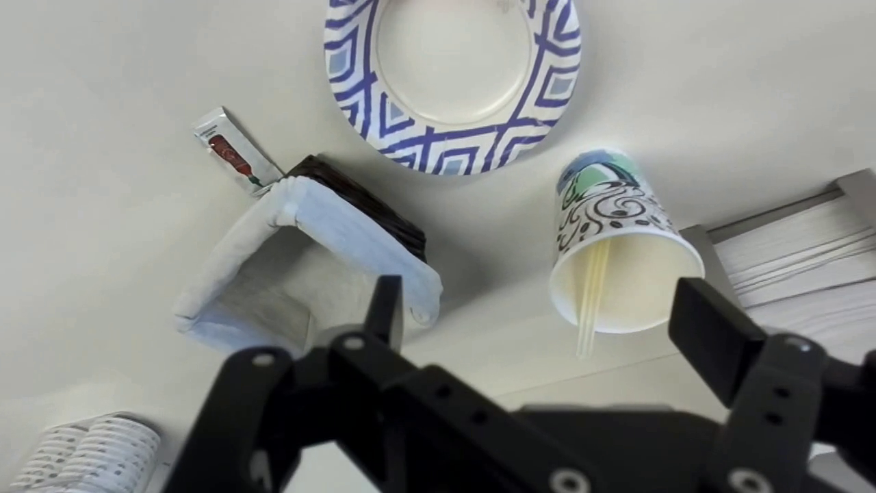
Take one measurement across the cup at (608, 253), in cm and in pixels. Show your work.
Physical span ≈ 12.1 cm
Opposite edges: (558, 182), (658, 325)
Span in pixels = sqrt((658 - 558)^2 + (325 - 182)^2) = 174 px
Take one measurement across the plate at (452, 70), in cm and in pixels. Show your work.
Physical span ≈ 14.7 cm
Opposite edges: (330, 87), (574, 87)
Span in pixels = 574 - 330 = 244 px
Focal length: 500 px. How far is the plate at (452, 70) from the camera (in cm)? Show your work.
Depth = focal length * physical span / span in pixels = 500 * 14.7 / 244 = 30.1 cm
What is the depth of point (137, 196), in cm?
42.7
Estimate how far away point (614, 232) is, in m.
0.275
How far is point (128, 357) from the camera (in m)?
0.595
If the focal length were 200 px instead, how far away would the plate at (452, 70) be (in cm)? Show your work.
Depth = focal length * physical span / span in pixels = 200 * 14.7 / 244 = 12.0 cm
